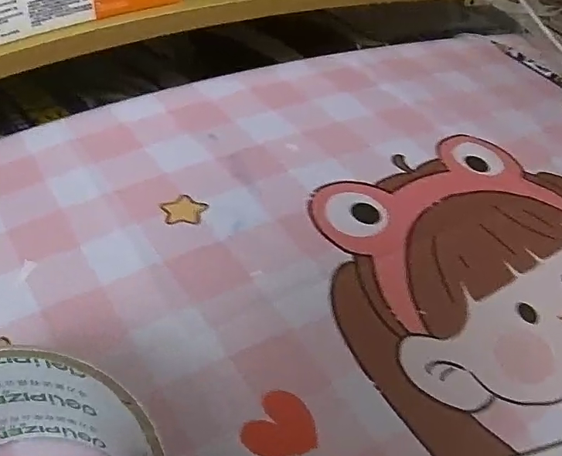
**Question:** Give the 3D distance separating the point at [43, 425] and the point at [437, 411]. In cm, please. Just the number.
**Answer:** 12.9

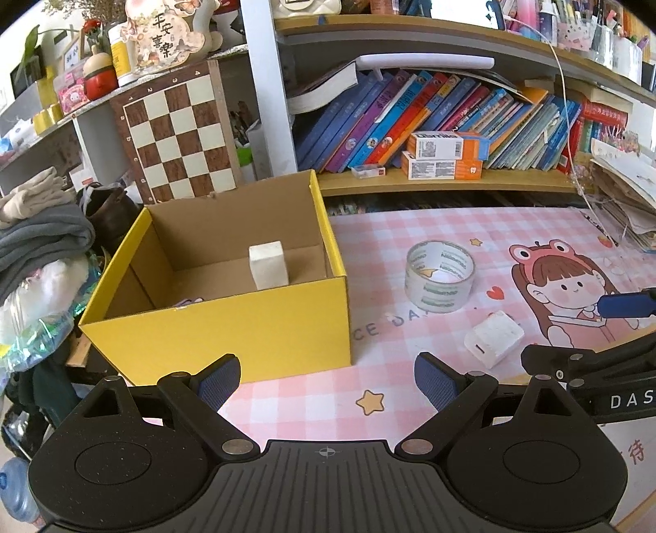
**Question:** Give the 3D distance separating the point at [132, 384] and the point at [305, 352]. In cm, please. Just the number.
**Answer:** 19.9

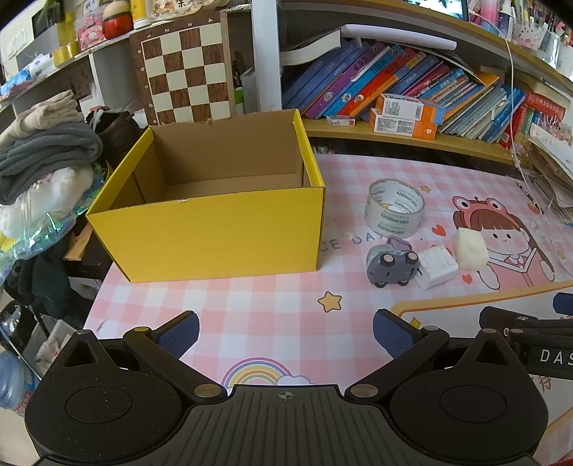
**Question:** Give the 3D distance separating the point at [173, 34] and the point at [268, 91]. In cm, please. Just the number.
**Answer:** 20.5

